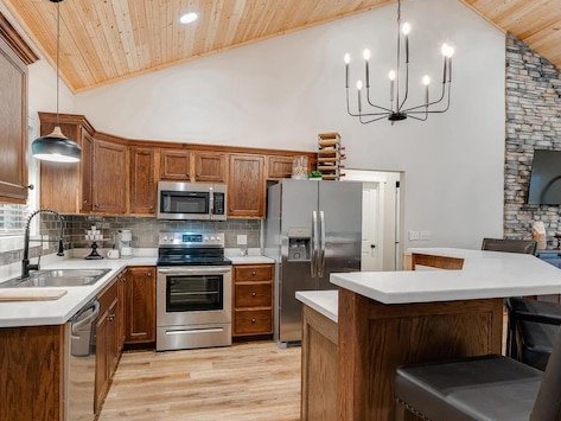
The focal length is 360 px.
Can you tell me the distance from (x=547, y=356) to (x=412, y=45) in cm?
456

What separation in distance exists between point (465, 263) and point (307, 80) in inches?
133

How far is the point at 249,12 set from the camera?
3.89 metres

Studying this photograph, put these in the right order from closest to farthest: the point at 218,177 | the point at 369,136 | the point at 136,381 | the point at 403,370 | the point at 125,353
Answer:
1. the point at 403,370
2. the point at 136,381
3. the point at 125,353
4. the point at 218,177
5. the point at 369,136

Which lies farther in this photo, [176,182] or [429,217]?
[429,217]

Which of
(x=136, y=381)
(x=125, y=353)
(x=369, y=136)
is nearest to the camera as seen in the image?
(x=136, y=381)

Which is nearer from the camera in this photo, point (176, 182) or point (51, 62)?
point (51, 62)

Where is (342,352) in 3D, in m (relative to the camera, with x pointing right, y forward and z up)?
(0.26, 1.50, -0.60)

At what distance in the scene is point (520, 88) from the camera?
5750 mm

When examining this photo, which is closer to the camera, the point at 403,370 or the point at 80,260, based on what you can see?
the point at 403,370

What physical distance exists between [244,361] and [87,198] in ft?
7.24

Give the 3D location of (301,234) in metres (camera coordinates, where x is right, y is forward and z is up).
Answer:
(0.23, 3.97, -0.27)

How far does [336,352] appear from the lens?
5.36ft

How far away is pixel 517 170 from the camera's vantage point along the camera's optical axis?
5.70m

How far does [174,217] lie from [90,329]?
212 centimetres

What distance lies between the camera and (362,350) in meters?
1.43

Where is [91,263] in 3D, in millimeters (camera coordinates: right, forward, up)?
(-1769, 3319, -503)

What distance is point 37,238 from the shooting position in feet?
10.2

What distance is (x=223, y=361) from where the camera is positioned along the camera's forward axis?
3443mm

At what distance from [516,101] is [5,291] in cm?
667

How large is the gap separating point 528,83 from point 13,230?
6.92m

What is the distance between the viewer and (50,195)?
3280mm

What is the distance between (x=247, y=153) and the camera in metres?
4.31
